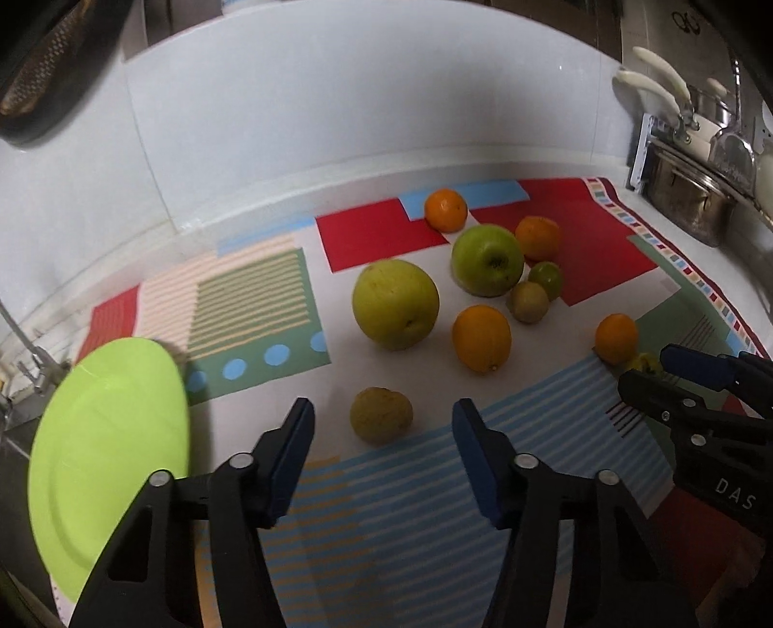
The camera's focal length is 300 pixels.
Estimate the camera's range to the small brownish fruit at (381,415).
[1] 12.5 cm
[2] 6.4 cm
1

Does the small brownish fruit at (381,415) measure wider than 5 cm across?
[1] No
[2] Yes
1

